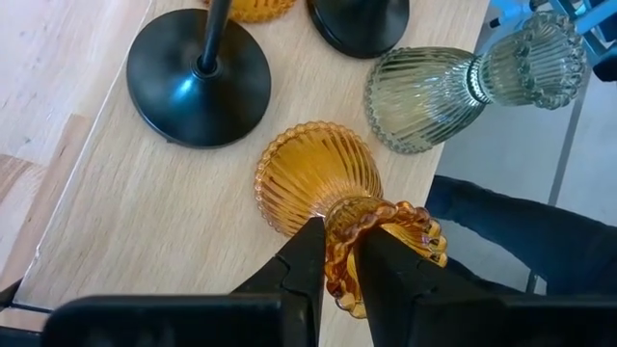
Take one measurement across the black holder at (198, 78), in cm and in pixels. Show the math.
Actual span ~ 6.6 cm
Edge pixels: (137, 109), (259, 47)
Span in pixels = sqrt((259 - 137)**2 + (109 - 47)**2) = 137 px
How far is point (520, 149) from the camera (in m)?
1.664
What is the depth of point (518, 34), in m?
0.126
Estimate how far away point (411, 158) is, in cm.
21.1
